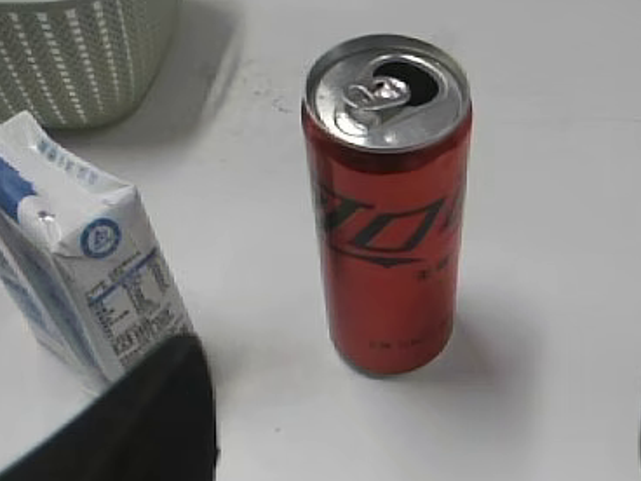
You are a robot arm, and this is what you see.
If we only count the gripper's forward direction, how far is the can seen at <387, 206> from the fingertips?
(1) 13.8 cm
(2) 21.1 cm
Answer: 1
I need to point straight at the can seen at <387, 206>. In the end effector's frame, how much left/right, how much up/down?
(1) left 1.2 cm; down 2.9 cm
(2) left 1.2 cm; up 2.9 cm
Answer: 1
